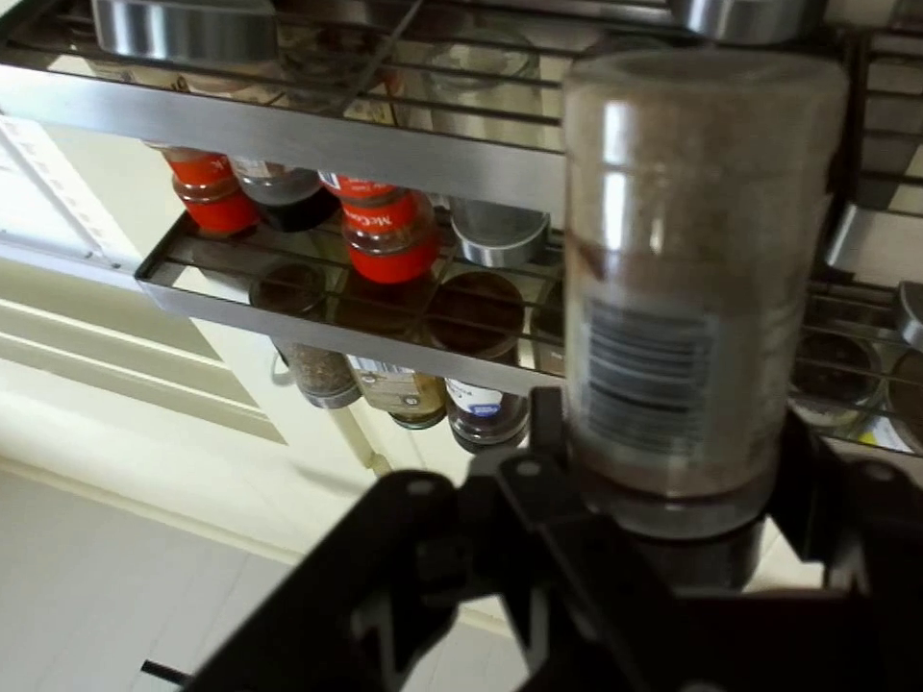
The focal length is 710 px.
Edge to edge, the label spans 2 centimetres.
The real-world distance between the dark cap at (711, 563) and the label at (643, 380) is approximately 4 centimetres.
When the jar and the dark cap are compared by camera distance, the farther is the dark cap.
